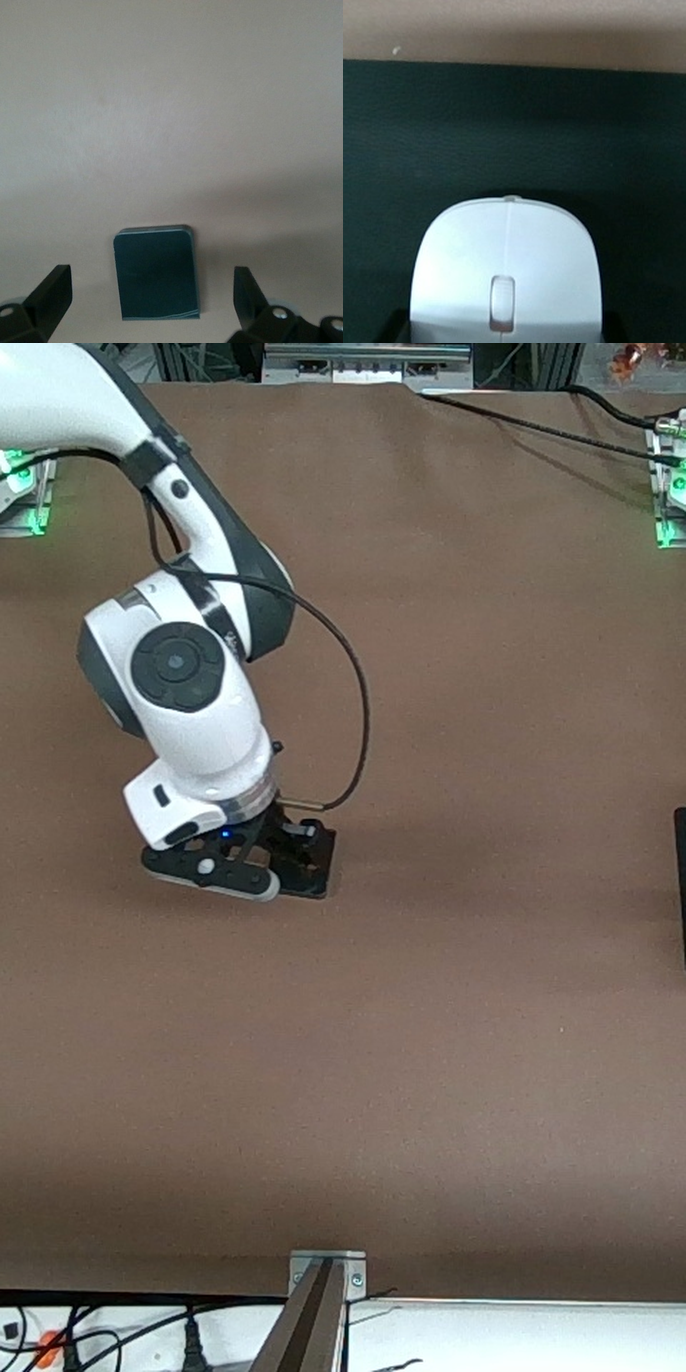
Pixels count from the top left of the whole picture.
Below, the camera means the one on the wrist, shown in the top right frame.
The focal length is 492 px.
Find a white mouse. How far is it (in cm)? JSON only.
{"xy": [505, 302], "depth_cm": 14.2}
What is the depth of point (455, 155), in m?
0.16
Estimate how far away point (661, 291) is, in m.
0.17
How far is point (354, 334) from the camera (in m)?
0.19
